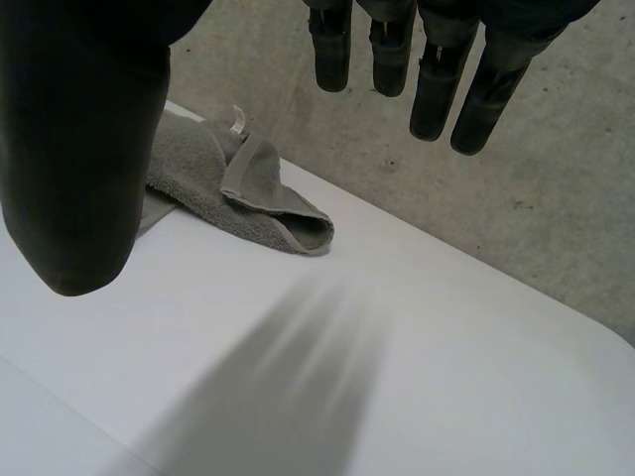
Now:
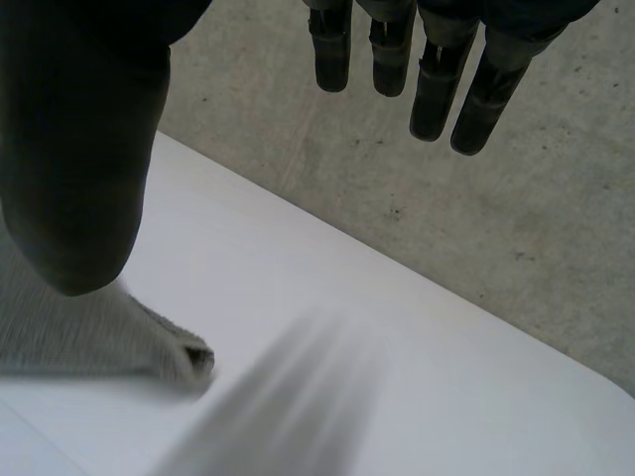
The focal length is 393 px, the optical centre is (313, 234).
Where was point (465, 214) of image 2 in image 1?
[463, 163]
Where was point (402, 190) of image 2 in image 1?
[397, 141]
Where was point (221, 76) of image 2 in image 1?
[205, 24]
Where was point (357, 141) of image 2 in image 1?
[350, 89]
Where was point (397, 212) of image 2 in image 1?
[392, 164]
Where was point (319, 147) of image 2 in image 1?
[311, 97]
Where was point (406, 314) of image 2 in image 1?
[403, 264]
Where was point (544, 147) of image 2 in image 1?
[545, 89]
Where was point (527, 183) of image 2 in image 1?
[526, 129]
